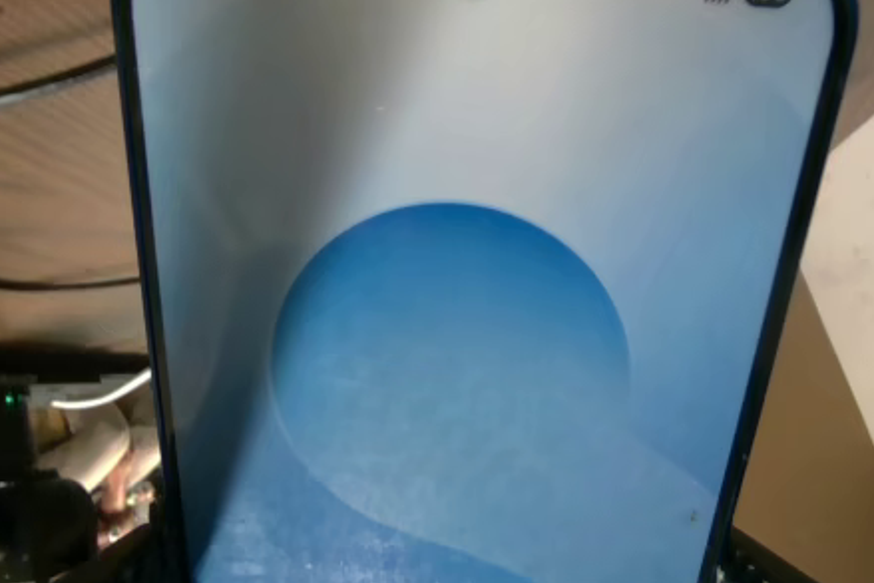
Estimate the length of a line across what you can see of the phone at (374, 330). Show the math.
Real size ~ 7.5 cm
Edges: (148, 330), (779, 330)
Size in the image = 779 - 148 = 631 px
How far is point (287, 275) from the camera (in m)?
0.076
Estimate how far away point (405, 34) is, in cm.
6.5
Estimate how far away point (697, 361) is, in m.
0.075
